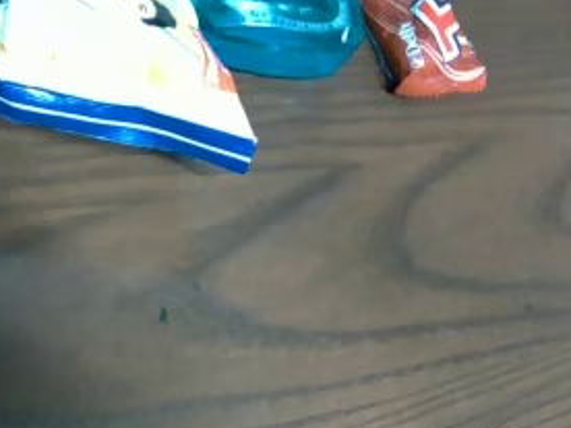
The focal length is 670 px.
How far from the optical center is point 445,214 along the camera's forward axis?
31.7 centimetres

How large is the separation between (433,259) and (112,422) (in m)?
0.156

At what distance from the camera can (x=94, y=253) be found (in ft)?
0.755

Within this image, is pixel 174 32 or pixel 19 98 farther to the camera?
pixel 174 32

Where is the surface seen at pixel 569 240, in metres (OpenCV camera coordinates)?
(0.130, 0.013, 0.346)

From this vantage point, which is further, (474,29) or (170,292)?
(474,29)

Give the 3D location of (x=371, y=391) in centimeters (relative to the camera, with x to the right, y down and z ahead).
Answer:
(3.1, 6.7, 26.1)

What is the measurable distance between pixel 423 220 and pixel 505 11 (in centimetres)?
15.7

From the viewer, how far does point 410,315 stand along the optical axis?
0.285 metres

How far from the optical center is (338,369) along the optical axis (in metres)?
0.258

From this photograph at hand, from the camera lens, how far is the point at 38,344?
0.682ft

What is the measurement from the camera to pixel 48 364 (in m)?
0.207

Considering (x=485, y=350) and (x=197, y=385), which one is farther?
(x=485, y=350)

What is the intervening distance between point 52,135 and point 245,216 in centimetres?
8.1

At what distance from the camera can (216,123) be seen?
0.800 feet

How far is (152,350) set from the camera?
226 millimetres

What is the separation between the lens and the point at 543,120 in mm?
375

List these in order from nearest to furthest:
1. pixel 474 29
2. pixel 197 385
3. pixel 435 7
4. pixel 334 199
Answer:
pixel 197 385 < pixel 334 199 < pixel 435 7 < pixel 474 29

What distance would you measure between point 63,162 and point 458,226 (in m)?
0.176

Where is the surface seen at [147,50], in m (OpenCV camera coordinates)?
(-0.048, -0.057, 0.232)

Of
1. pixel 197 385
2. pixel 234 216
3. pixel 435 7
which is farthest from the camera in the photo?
pixel 435 7

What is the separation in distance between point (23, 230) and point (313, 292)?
0.370ft
